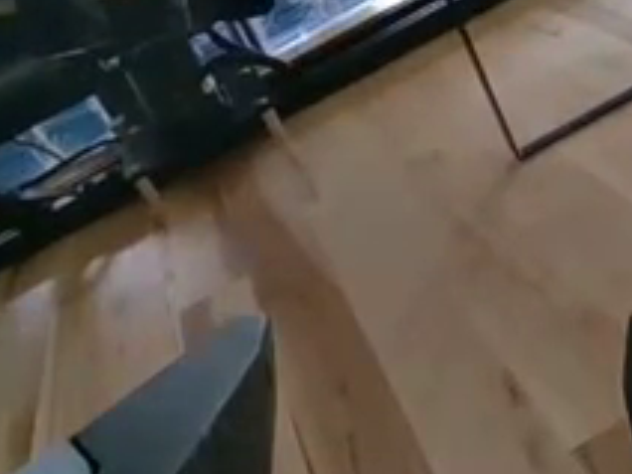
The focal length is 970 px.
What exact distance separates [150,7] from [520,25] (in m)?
0.265

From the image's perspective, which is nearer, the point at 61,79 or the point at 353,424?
the point at 353,424

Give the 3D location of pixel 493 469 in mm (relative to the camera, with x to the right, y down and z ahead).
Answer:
(62, 80, 336)

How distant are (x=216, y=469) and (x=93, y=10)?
49.8cm

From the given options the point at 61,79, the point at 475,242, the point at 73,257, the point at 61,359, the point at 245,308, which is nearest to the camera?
the point at 475,242

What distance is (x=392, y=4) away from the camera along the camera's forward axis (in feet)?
2.625

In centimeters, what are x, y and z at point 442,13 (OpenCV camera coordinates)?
(10.1, -17.8, 75.6)

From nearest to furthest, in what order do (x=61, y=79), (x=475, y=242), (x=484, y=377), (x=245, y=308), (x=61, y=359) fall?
(x=484, y=377) → (x=475, y=242) → (x=245, y=308) → (x=61, y=359) → (x=61, y=79)

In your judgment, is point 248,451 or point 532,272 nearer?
point 248,451

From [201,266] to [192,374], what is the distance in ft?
1.640

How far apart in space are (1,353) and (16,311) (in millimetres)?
53

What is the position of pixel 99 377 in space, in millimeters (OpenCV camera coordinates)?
(-115, 74, 529)

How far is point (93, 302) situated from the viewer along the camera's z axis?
61.9cm

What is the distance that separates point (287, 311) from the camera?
493mm

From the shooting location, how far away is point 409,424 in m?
0.377

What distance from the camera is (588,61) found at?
58.0 centimetres

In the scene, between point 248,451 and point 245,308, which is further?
point 245,308

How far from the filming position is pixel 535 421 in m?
0.346

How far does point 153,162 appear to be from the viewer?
0.740 metres

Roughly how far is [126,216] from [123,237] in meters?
0.037

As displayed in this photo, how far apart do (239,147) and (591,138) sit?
1.030ft

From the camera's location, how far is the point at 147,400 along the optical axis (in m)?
0.083

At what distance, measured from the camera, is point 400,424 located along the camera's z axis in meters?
0.379
